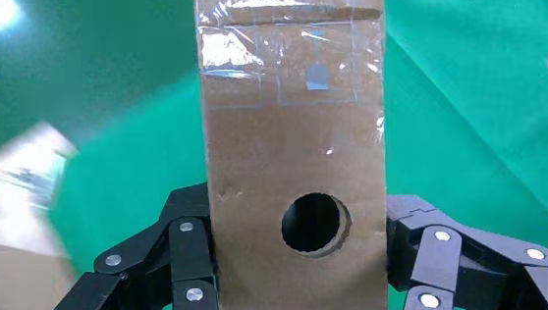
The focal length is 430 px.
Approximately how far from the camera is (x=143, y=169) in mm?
540

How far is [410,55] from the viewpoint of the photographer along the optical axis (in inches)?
24.64

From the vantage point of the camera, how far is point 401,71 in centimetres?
61.9

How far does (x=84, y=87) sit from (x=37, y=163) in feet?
0.377

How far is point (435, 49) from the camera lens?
0.633 meters

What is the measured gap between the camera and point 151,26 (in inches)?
22.82

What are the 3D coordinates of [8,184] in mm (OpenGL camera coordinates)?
(-334, -38, -515)

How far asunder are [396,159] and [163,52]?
34.7cm

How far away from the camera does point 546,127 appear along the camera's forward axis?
2.061 feet

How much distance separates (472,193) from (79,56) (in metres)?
0.560

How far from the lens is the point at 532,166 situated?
24.07 inches

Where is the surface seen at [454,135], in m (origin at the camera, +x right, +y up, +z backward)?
(0.249, 0.026, -0.607)

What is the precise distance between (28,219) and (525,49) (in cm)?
72.9

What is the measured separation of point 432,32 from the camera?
639 mm

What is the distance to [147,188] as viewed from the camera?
1.758ft

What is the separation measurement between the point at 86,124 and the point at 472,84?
1.761 ft

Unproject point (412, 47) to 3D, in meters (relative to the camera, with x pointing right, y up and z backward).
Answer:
(0.198, 0.154, -0.629)

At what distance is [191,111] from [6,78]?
0.809 ft
